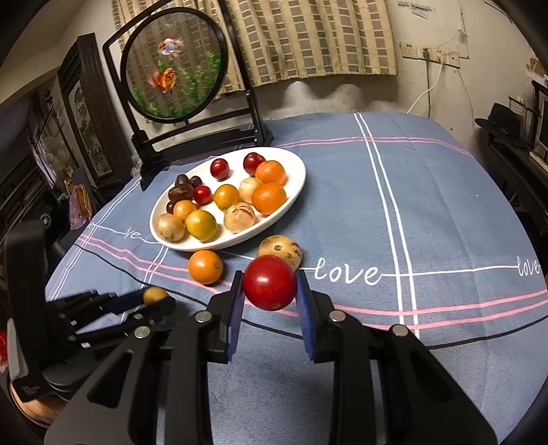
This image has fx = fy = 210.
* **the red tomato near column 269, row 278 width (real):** 30 mm
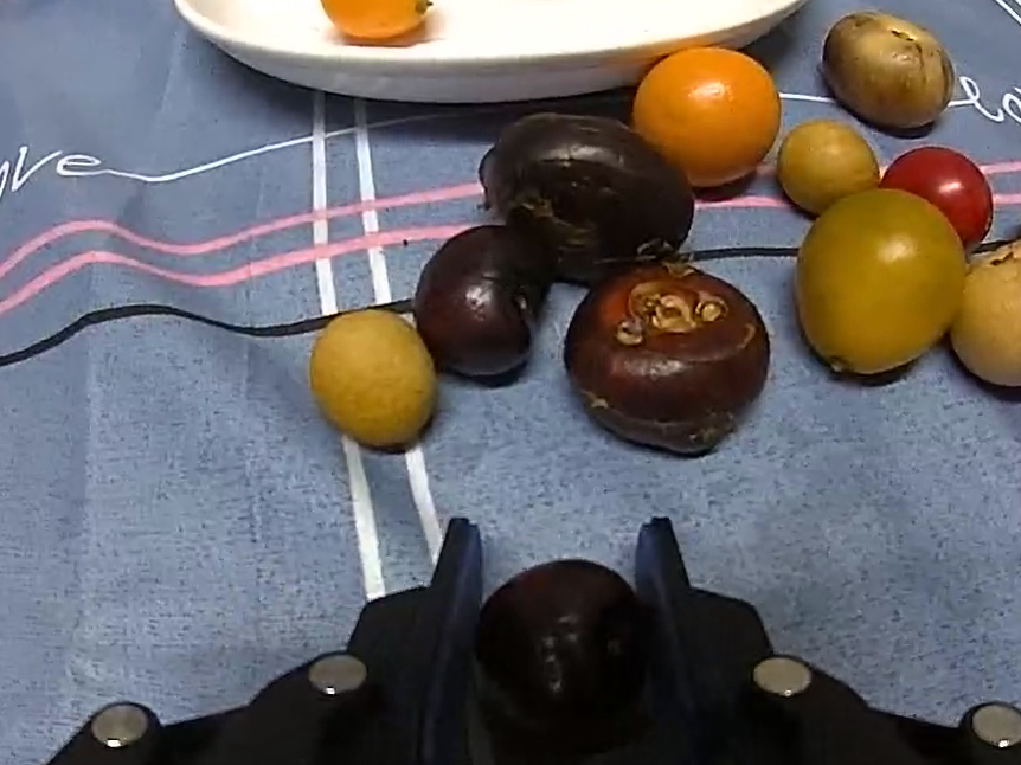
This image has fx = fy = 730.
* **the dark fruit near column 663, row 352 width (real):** 39 mm
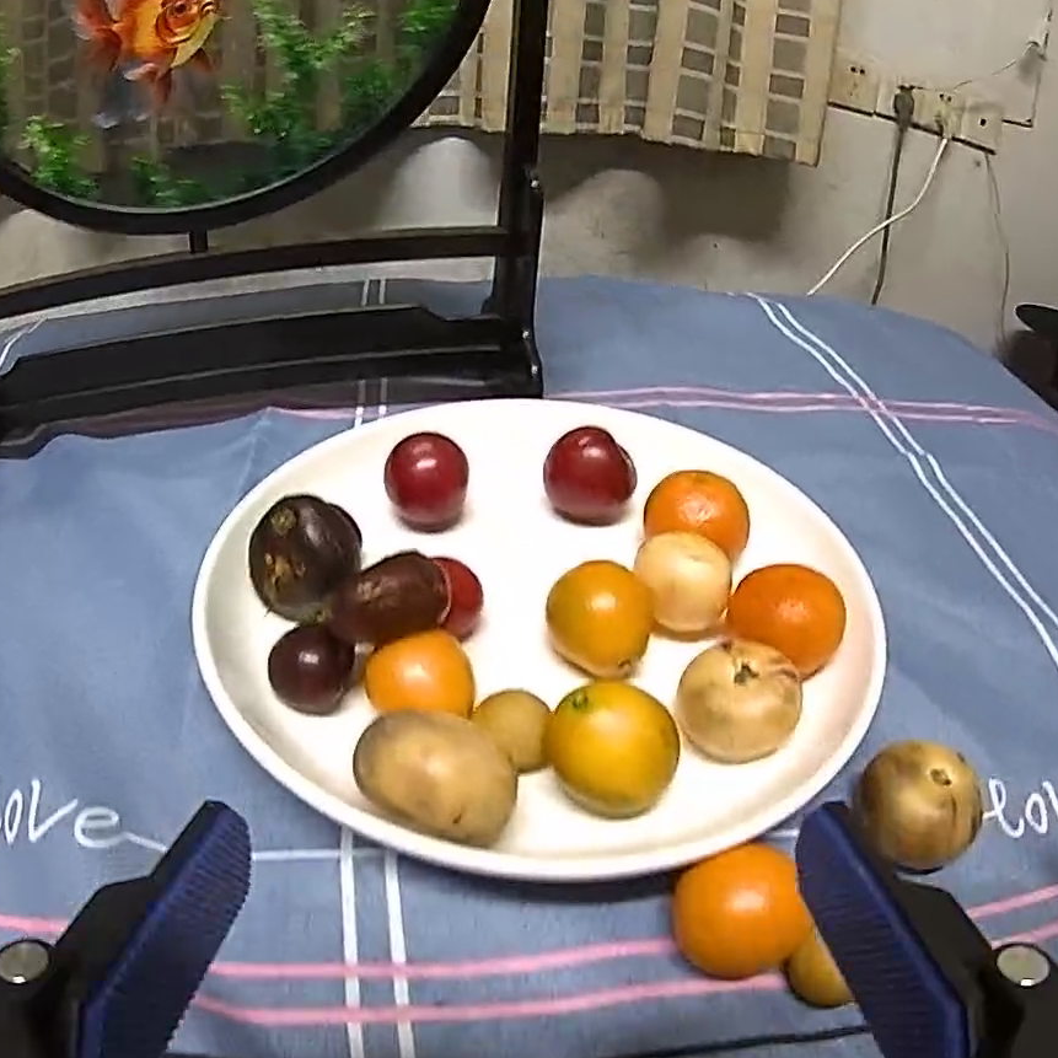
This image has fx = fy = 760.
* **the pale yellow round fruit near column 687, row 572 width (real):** 32 mm
